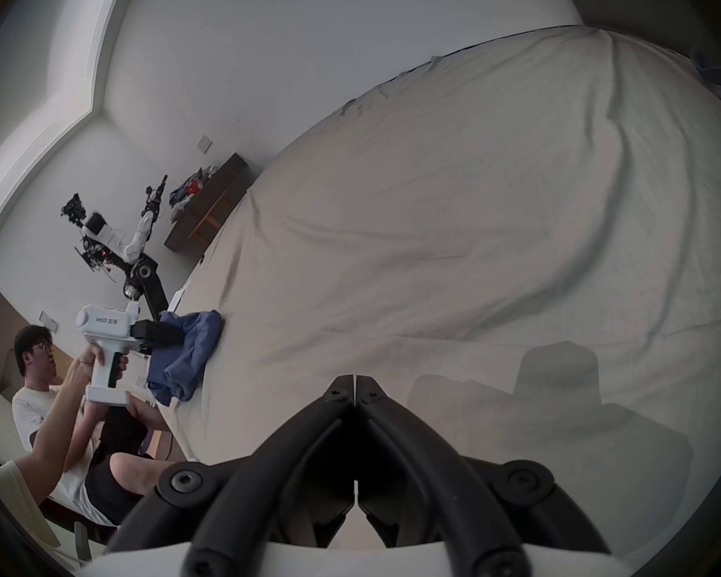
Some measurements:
<question>The spot at 329,103 nearer to the lens than the spot at 405,60?</question>
<answer>No.</answer>
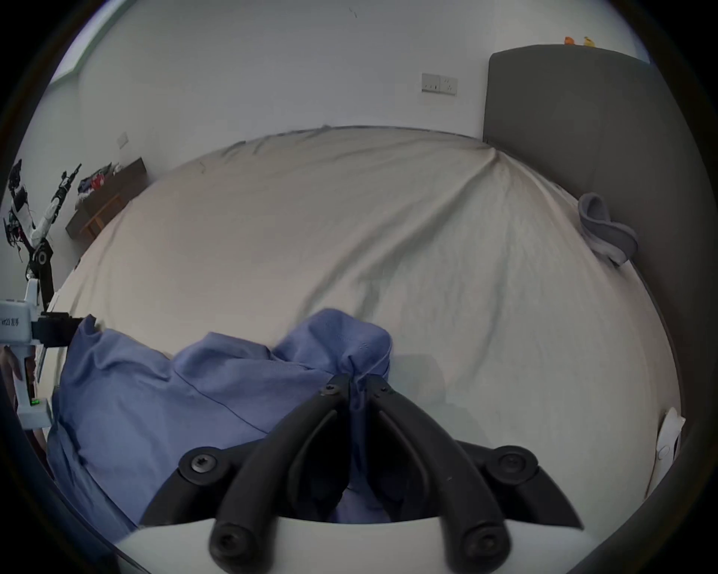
<question>The spot at 189,406 nearer to the lens than the spot at 265,123?</question>
<answer>Yes.</answer>
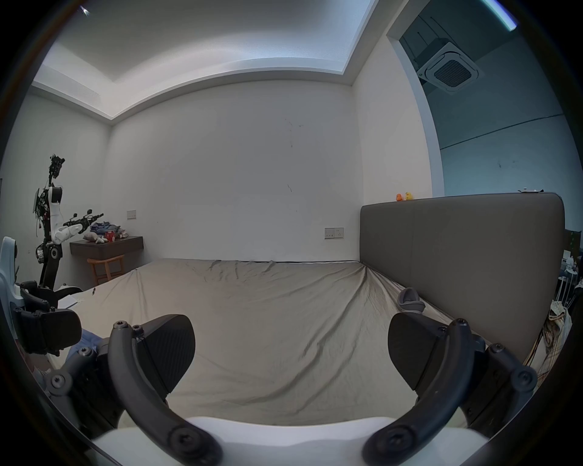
<question>The spot at 375,111 nearer to the lens than the spot at 160,246?</question>
<answer>Yes.</answer>
